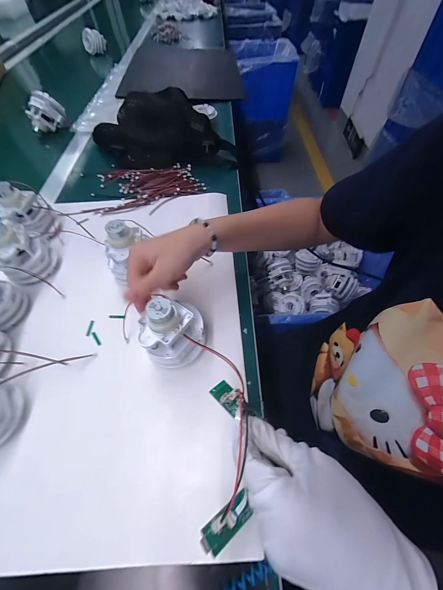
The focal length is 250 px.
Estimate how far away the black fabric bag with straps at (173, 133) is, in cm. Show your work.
Endpoints: (93, 130), (236, 156)
Physical size ~ 29.1 cm
Size in the image = sqrt((236 - 93)**2 + (156 - 130)**2) = 145 px
Distance = focal length * physical size / size in the image = 250 * 29.1 / 145 = 50.2 cm
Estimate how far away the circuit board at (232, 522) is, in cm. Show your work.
Endpoints: (202, 549), (249, 502)
Physical size ~ 4.8 cm
Size in the image = sqrt((249 - 202)**2 + (549 - 502)**2) = 66 px
Distance = focal length * physical size / size in the image = 250 * 4.8 / 66 = 18.2 cm
